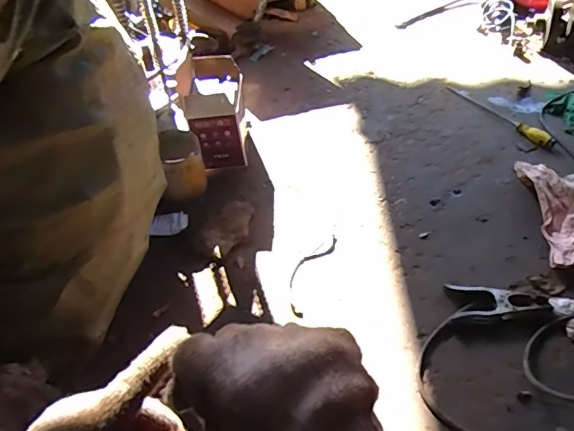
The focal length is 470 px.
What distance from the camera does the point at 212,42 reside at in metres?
1.65

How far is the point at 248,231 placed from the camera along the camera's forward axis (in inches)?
44.97

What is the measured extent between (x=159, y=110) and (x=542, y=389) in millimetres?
1251

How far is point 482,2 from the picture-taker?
1788 mm

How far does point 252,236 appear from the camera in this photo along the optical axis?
1.14m

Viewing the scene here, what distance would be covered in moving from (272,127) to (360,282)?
25.65 inches

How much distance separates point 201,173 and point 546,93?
1.04m

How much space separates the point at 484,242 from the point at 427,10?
122.4 cm

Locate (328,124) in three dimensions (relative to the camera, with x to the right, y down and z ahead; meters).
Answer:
(0.125, -0.276, 1.435)

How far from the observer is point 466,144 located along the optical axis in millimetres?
1319

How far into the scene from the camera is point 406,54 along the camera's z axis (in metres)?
1.68

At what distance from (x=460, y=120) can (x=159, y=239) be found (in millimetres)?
914

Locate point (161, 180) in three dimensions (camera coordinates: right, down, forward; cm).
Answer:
(-28.5, -7.9, 108.2)

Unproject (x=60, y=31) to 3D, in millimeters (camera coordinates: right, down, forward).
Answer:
(-338, -275, 721)

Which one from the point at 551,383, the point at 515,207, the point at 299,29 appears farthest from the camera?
the point at 299,29

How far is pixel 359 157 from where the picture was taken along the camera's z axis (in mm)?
1302

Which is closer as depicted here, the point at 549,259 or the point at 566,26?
the point at 549,259

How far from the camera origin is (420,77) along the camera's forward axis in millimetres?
1579

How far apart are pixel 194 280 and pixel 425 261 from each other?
0.52m

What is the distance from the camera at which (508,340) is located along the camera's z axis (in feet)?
2.83

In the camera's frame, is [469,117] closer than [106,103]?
No

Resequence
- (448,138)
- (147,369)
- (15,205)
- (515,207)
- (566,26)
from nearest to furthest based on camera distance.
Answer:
(147,369) → (15,205) → (515,207) → (448,138) → (566,26)

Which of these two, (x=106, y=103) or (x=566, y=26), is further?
(x=566, y=26)
